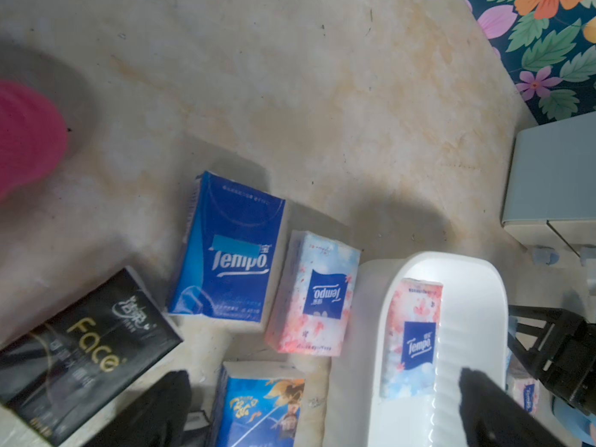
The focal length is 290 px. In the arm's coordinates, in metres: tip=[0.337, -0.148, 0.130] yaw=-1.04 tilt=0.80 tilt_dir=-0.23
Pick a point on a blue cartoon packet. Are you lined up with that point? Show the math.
Blue cartoon packet: pixel (261, 414)
Spot straight below the gripper: (243, 325)
Error right in the image: about 0.012 m
Error up in the image: about -0.050 m
Image right, in the arm's axes = (cos(yaw), sin(yaw)) = (cos(-1.04), sin(-1.04)) = (0.506, -0.862)
Image up, in the arm's axes = (-sin(yaw), cos(yaw)) = (0.862, 0.506)
Move = error right * image right + error up * image up = 0.012 * (0.506, -0.862) + (-0.050) * (0.862, 0.506) = (-0.037, -0.036) m
Target = tip + move = (0.337, -0.148) + (-0.037, -0.036) = (0.300, -0.184) m
Distance to move = sqrt((-0.037)^2 + (-0.036)^2) = 0.052 m
Lined up (within 0.02 m)? 0.052 >= 0.02, so no
